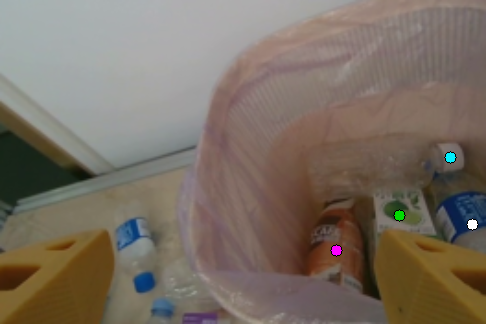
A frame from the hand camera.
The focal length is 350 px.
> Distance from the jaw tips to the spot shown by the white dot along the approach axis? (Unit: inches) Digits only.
7
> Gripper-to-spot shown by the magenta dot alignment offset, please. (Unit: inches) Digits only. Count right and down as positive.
4, 8
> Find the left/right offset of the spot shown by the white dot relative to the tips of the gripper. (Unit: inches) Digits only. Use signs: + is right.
8
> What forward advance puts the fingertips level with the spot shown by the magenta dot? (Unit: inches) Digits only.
7
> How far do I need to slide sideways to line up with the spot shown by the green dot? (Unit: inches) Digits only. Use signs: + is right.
6
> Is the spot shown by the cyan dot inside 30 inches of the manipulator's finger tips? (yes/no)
yes
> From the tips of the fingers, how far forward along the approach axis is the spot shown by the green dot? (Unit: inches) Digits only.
8
